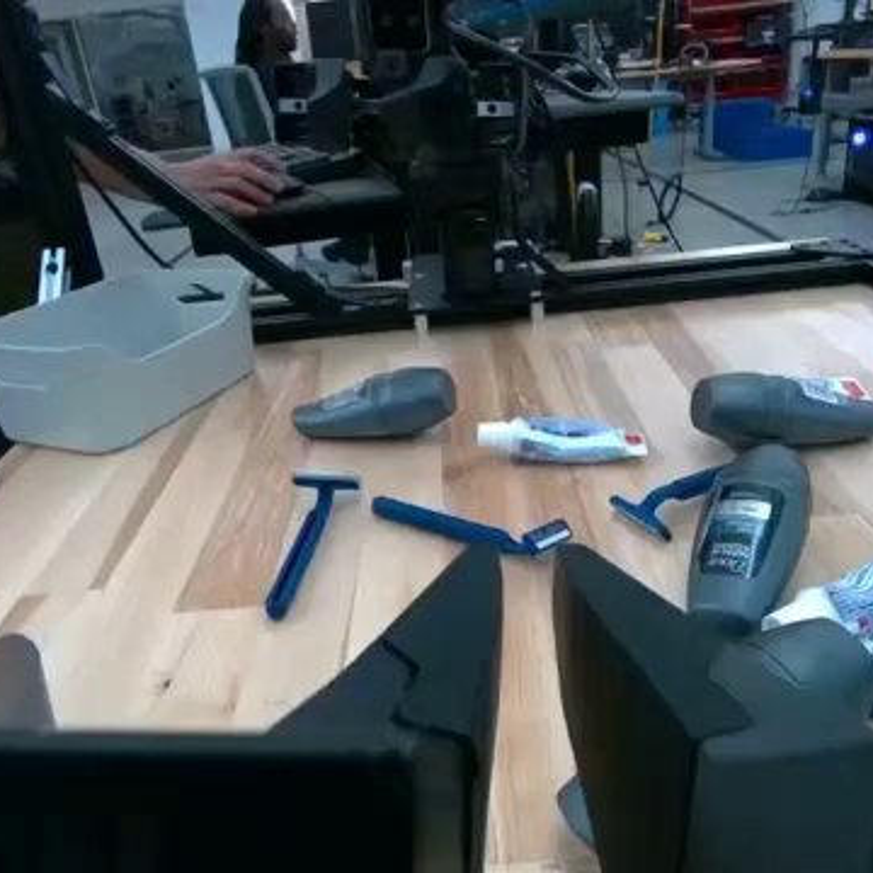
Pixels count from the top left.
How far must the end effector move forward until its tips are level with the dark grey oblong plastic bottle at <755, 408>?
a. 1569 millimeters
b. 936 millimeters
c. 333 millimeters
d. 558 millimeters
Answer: c.
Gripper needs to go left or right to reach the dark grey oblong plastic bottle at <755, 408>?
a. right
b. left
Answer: a.
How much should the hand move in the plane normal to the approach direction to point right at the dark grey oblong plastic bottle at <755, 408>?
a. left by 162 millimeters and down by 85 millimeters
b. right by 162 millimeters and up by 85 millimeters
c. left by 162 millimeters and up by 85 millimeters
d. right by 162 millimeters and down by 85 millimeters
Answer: d.
